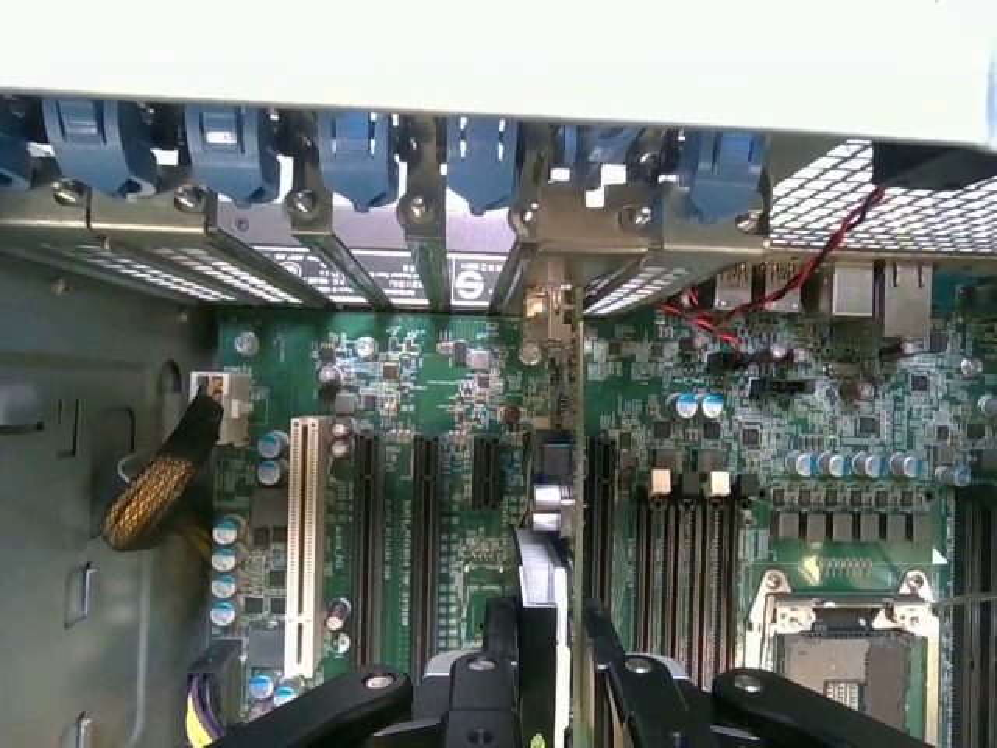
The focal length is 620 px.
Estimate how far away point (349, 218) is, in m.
0.112
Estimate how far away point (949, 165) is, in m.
0.088
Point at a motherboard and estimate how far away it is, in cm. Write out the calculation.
Pixel: (773, 479)
Endpoints: (214, 496), (953, 524)
Size in pixels = sqrt((953 - 214)^2 + (524 - 496)^2) = 740 px
True size: about 27.4 cm
Distance = focal length * true size / size in pixels = 620 * 27.4 / 740 = 23.0 cm
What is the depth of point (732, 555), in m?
0.223
